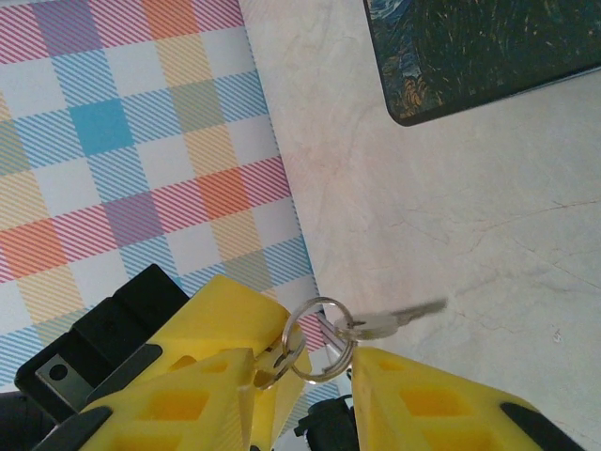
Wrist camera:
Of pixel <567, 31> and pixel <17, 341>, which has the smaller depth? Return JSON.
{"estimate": "pixel <567, 31>"}
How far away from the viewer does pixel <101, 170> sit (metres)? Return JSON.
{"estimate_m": 0.669}
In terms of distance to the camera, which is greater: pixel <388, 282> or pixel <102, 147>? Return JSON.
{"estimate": "pixel <102, 147>"}
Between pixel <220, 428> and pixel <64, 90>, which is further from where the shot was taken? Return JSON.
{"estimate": "pixel <64, 90>"}
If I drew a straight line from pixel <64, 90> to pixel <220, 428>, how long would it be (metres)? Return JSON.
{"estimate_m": 0.752}
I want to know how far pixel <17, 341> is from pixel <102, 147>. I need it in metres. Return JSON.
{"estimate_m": 0.377}
